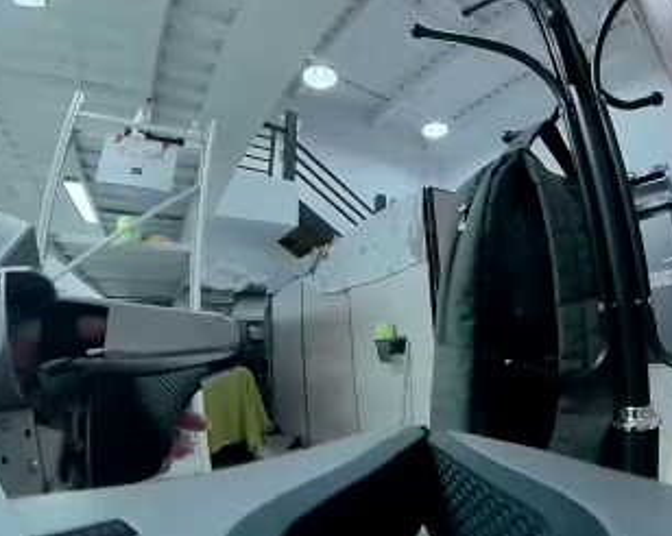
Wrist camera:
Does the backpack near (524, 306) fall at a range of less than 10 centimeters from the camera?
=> Nope
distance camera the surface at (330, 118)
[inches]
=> It's roughly 211.2 inches from the lens.
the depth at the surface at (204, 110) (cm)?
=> The surface at (204, 110) sits about 199.0 centimeters away.
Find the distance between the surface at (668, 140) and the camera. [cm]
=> Roughly 273.5 centimeters from the viewpoint.
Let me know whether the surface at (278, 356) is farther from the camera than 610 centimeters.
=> Nope
